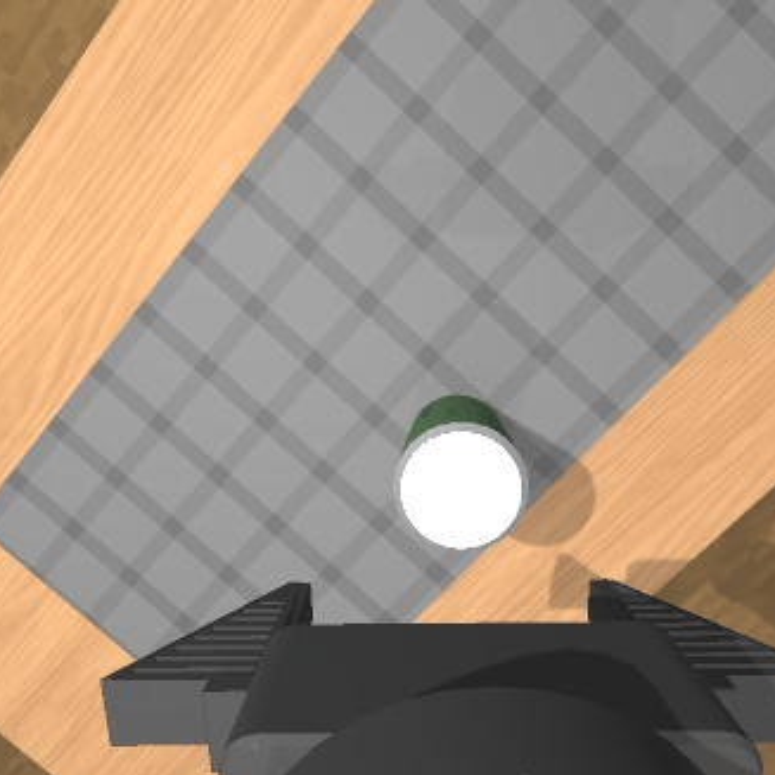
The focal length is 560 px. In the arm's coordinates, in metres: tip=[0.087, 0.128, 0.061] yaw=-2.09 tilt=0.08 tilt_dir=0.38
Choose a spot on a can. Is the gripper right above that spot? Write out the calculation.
Can: at (460, 477)
Where the gripper would land: (448, 488)
Offset right in the picture: about 0.006 m
Offset up in the picture: about 0.006 m
Picture right, in the arm's axes = (cos(yaw), sin(yaw)) = (cos(-2.09), sin(-2.09)) = (-0.496, -0.868)
Picture up, in the arm's axes = (-sin(yaw), cos(yaw)) = (0.868, -0.496)
Move = offset right * picture right + offset up * picture up = 0.006 * (-0.496, -0.868) + 0.006 * (0.868, -0.496) = (0.002, -0.008) m
New position = tip + move = (0.087, 0.128) + (0.002, -0.008) = (0.089, 0.120) m
Length of the move = sqrt(0.002^2 + (-0.008)^2) = 0.008 m
Lined up (within 0.02 m)? 0.008 < 0.02, so yes
